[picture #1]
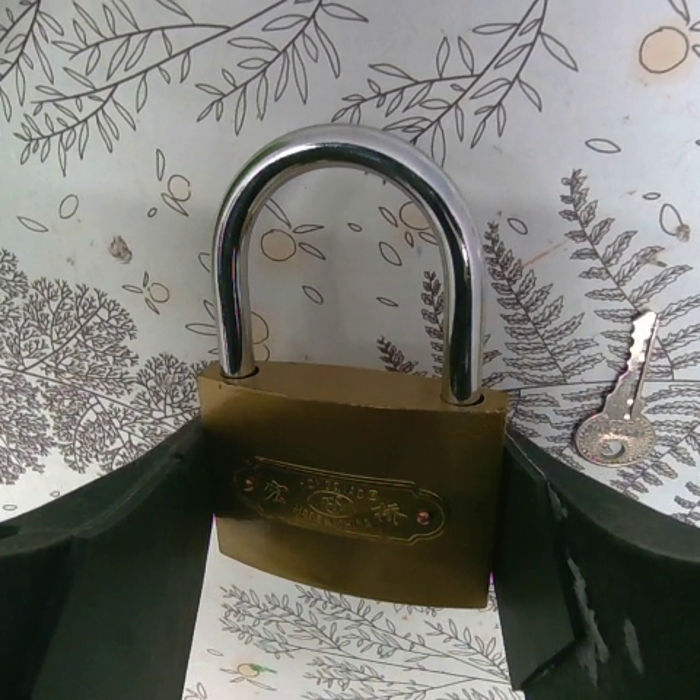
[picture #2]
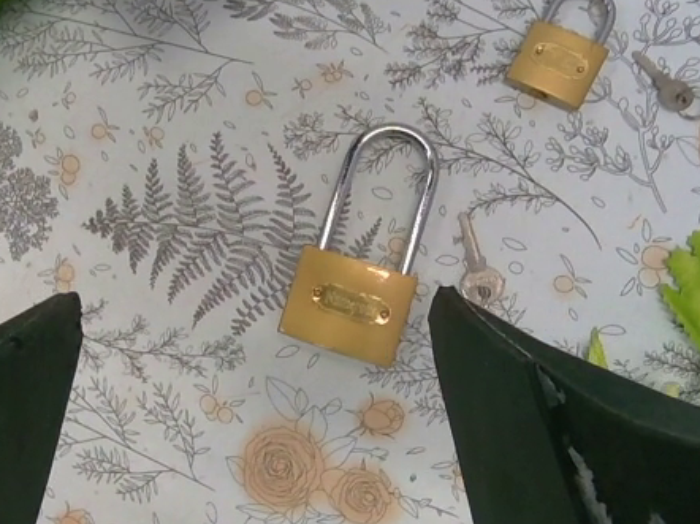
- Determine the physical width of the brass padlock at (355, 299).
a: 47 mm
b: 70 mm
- a
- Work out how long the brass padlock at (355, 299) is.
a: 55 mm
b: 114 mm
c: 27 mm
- b
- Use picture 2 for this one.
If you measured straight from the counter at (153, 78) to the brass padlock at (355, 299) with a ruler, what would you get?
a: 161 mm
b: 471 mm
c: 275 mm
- a
